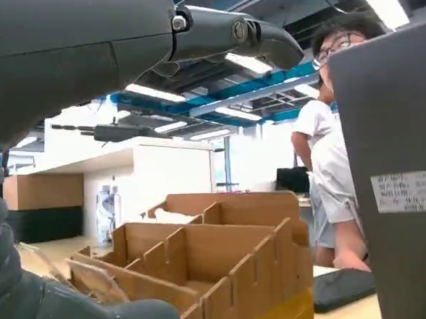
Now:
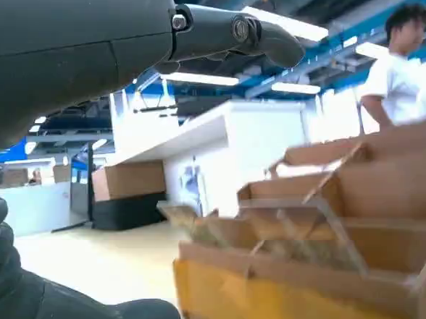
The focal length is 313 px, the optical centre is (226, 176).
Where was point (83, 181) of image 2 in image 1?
out of view
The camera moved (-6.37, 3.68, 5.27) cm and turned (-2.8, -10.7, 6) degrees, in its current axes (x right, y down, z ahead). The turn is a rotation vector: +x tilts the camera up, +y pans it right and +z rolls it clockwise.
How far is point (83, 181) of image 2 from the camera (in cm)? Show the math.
Match in image 1: out of view, so can't triangulate
Depth ~ 127.6 cm
